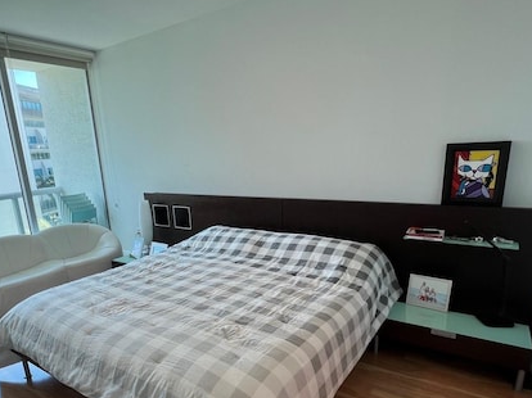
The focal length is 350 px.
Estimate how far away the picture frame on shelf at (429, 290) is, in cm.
238.3
